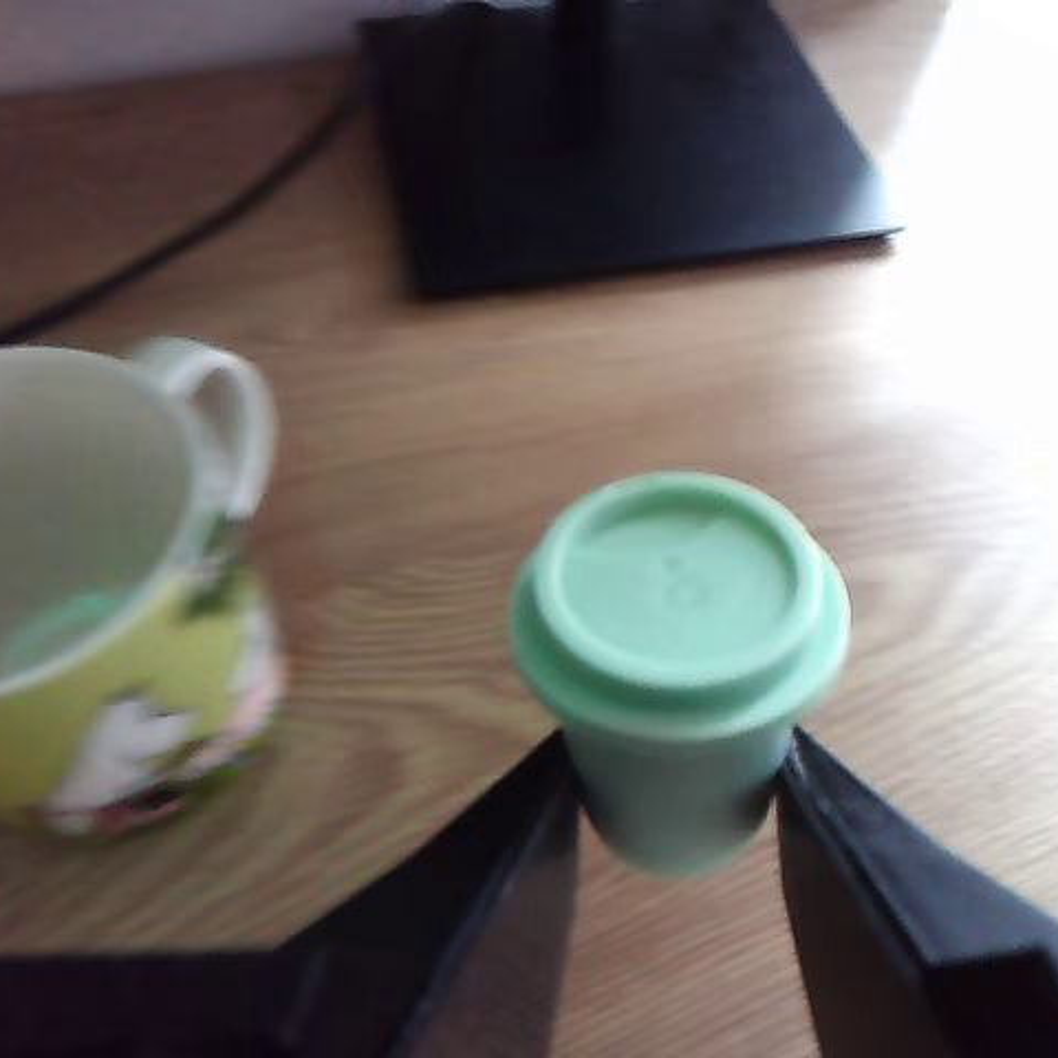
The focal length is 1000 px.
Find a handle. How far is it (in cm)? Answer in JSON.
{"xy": [181, 364], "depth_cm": 21.9}
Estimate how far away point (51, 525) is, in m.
0.235
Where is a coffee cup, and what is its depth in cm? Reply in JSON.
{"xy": [104, 666], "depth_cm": 16.8}
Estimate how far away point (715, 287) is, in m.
0.351
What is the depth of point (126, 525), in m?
0.236
